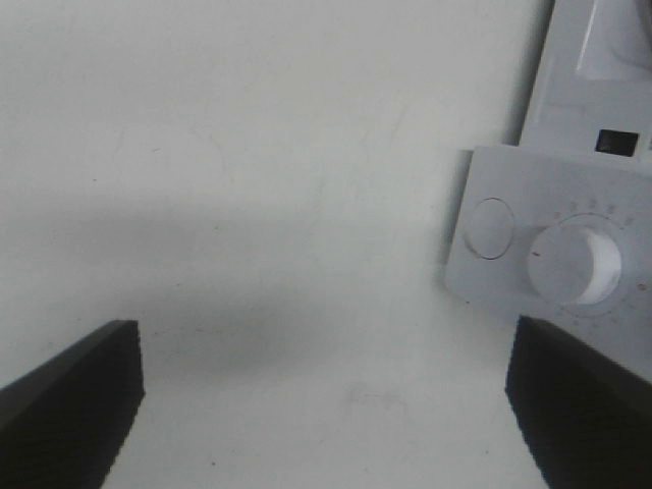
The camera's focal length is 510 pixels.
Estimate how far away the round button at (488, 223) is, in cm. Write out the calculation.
True size ≈ 3.5 cm
Edges: (488, 199), (488, 259)
Size in the image = 259 - 199 = 60 px
Distance from the camera = focal length * true size / size in the image = 510 * 3.5 / 60 = 29.8 cm
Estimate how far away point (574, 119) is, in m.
0.269
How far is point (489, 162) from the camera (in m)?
0.300
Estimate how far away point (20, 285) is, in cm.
23.9
